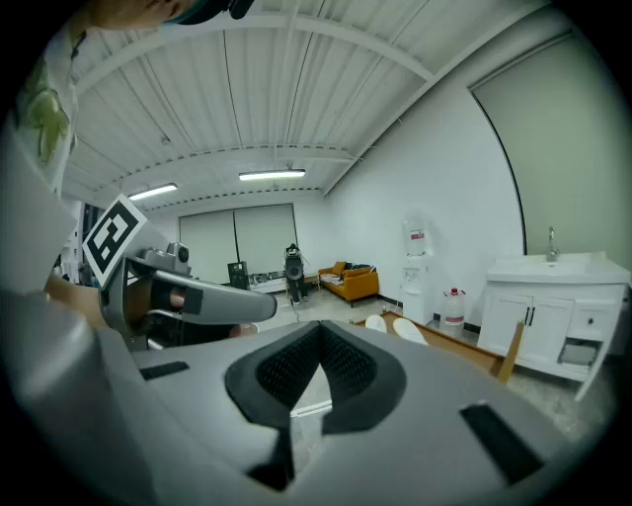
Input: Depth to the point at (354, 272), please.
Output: 2.60 metres
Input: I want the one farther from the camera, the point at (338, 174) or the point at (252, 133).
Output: the point at (338, 174)
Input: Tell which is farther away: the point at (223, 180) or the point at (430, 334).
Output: the point at (223, 180)
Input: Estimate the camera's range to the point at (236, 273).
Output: 3.30 metres
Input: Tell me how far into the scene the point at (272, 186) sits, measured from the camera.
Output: 3.75 metres
